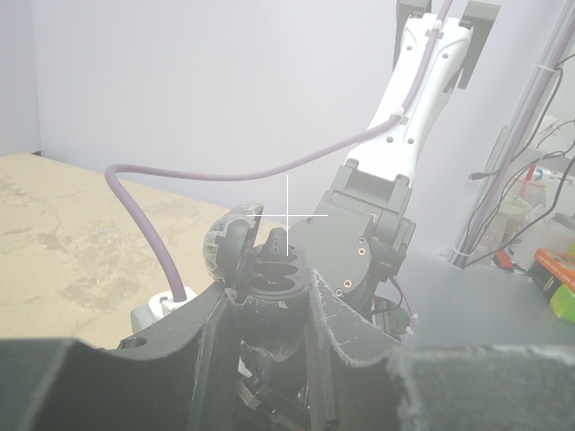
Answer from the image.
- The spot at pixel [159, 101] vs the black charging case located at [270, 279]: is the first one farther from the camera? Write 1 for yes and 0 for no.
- 1
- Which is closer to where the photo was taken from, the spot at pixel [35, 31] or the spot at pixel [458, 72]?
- the spot at pixel [458, 72]
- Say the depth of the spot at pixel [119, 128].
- 31.8 inches
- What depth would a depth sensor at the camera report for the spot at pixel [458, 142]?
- 27.8 inches
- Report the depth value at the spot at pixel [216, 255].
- 4.3 inches
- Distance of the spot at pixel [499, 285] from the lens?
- 28.8 inches
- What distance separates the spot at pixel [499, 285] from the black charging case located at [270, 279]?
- 30.0 inches
